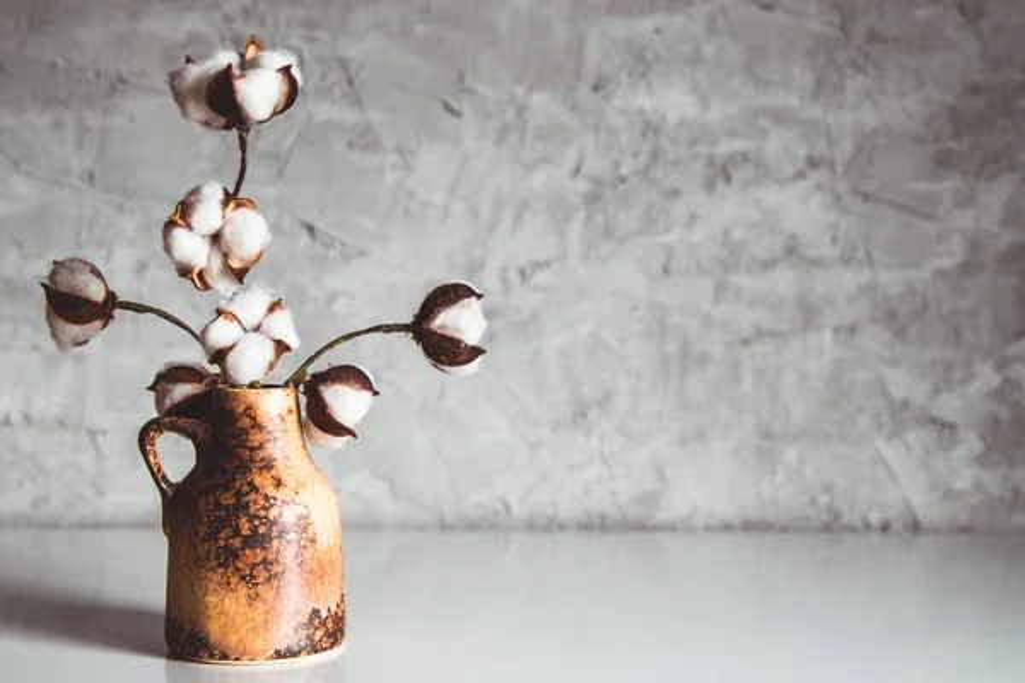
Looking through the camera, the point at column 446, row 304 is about 1.3 metres away.
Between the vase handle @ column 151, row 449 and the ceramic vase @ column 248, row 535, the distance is 0.1 metres.
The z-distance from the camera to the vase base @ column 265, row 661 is 1.2 metres.
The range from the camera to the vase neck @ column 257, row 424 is 1.3 metres.
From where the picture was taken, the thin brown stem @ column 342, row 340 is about 1.3 metres away.
